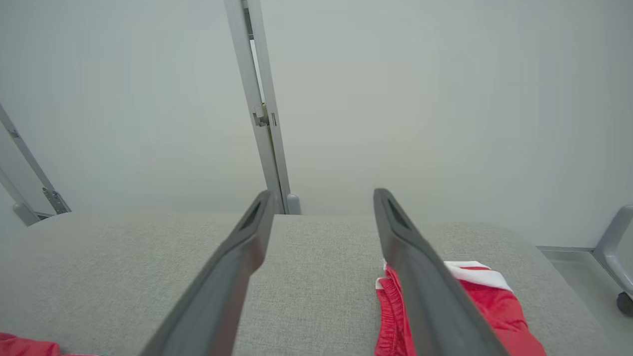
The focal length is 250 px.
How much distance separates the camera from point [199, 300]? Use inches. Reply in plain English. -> Roughly 2.4 inches from the viewpoint.
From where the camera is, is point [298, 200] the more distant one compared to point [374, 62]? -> yes
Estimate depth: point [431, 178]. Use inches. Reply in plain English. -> Estimated at 27.2 inches.
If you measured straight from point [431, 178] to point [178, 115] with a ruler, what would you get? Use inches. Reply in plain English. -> roughly 30.0 inches
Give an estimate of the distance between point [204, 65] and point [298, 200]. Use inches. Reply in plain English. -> They're about 18.6 inches apart.
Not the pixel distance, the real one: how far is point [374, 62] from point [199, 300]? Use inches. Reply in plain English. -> roughly 24.3 inches
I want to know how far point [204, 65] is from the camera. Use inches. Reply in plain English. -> I'd estimate 25.3 inches.
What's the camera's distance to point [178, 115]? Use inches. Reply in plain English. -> Looks like 28.7 inches.
